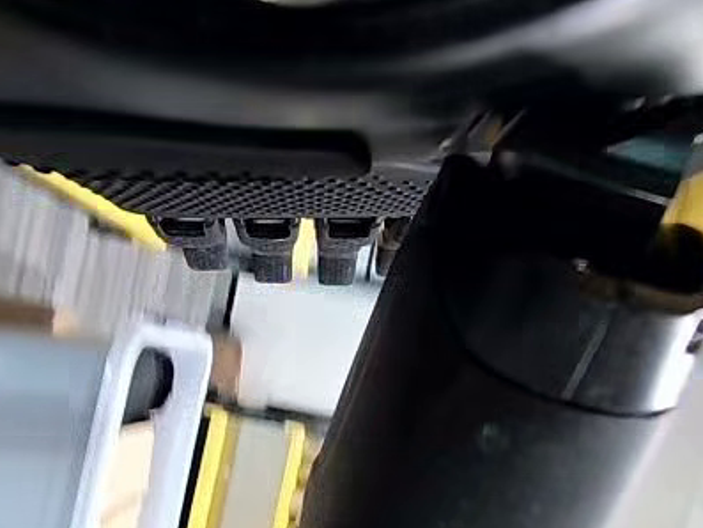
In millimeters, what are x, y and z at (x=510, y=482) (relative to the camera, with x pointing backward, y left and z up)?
(-61, -18, -25)

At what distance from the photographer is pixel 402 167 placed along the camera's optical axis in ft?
0.206

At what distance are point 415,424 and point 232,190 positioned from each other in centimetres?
4.2

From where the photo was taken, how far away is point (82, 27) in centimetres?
4.7

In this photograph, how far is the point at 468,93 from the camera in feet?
0.170

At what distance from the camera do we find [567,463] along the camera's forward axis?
0.060m

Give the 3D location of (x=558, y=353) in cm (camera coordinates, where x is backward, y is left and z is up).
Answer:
(-5.5, -2.1, -0.9)

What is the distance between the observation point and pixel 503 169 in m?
0.055

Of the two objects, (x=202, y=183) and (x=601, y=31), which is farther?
(x=202, y=183)

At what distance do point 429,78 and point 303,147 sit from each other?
0.048 feet

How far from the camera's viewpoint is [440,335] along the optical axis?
0.058m

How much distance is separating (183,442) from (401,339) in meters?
1.004

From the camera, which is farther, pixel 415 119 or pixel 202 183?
pixel 202 183

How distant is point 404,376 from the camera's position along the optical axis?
0.061 meters

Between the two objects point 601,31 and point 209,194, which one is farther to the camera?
point 209,194

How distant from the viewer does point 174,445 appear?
956mm

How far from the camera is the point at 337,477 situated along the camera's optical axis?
7.0 cm

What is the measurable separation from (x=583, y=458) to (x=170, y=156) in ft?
0.187

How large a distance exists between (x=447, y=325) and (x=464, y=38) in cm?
2.7

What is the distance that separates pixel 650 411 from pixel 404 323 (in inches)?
1.08

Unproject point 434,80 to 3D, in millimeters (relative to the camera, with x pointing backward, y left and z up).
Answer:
(-50, -7, 16)
